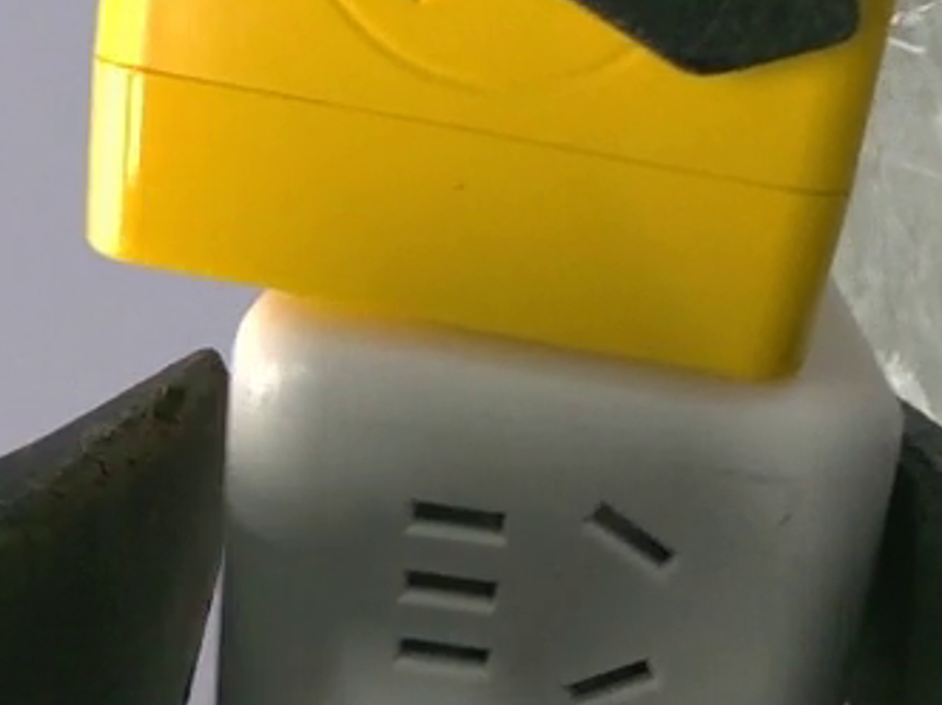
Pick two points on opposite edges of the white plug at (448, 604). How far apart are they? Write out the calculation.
Physical size: about 5.4 cm
Edges: (226, 604), (860, 604)
Apparent size = 860 - 226 = 634 px
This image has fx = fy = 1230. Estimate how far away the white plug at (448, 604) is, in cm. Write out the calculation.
Distance = focal length * physical size / apparent size = 1230 * 5.4 / 634 = 10.5 cm
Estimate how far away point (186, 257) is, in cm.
9.5
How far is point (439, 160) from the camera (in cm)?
9.2
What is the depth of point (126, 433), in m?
0.116
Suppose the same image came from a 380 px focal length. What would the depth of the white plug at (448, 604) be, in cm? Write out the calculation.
Distance = focal length * physical size / apparent size = 380 * 5.4 / 634 = 3.2 cm
